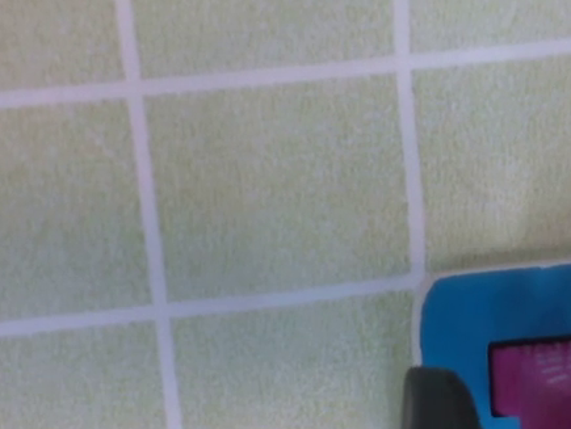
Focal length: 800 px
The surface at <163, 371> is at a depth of 15 centimeters.
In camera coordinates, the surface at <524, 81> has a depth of 15 centimeters.
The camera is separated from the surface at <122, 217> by 15 centimeters.
